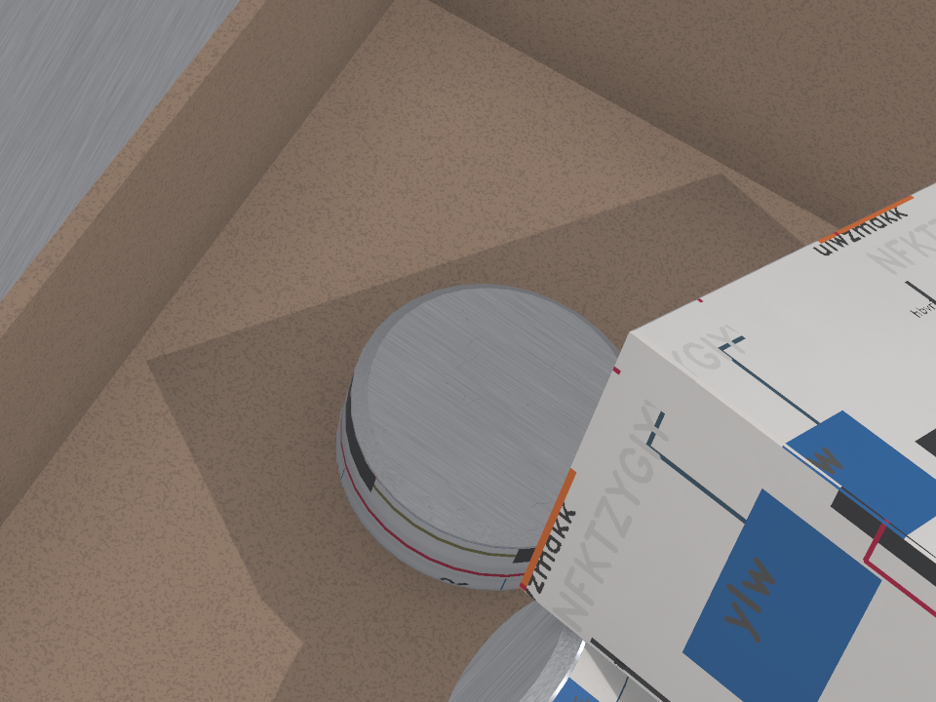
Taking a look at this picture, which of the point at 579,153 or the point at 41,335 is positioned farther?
the point at 579,153

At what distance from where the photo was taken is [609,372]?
80.3cm

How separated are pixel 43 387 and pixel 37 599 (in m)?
0.07

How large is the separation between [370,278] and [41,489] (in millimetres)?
122

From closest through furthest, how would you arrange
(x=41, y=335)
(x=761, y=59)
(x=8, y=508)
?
(x=41, y=335) → (x=8, y=508) → (x=761, y=59)

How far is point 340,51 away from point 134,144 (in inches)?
6.54

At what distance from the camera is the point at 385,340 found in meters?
0.79

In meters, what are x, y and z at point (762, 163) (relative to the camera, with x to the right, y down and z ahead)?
(0.092, -0.059, 0.885)

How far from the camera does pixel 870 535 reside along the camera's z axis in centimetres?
62.1

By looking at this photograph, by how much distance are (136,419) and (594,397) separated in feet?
0.43

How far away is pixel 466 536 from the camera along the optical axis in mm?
771

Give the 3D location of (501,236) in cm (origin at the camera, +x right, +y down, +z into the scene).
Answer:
(1.0, -3.5, 86.3)

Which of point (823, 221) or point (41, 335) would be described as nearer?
point (41, 335)

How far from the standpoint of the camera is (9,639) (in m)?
0.76

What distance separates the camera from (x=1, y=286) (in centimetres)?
82.3

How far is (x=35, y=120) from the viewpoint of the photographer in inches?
33.68

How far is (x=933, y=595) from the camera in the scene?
2.018 feet

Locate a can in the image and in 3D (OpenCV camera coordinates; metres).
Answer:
(469,427), at (0.000, 0.021, 0.785)
